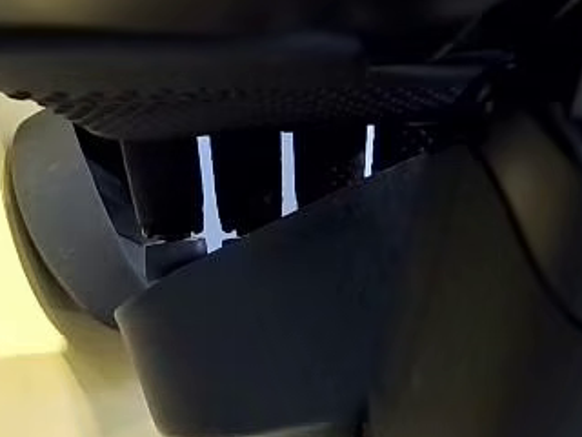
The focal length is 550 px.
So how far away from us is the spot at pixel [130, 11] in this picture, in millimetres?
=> Around 60 millimetres.
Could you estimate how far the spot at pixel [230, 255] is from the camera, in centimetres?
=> Around 11.5 centimetres.
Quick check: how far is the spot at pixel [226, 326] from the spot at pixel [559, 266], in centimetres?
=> Around 7.0 centimetres.
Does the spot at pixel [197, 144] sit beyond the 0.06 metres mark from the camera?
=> Yes.
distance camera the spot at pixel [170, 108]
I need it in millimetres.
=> Around 83 millimetres.
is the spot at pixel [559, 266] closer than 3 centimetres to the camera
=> No.
